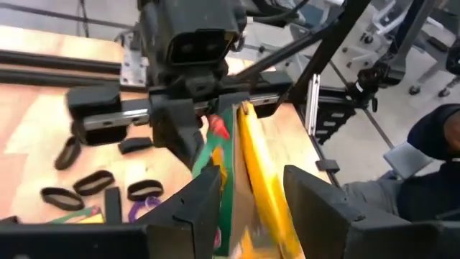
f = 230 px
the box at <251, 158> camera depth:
0.109m
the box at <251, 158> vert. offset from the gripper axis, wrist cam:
0.006m up
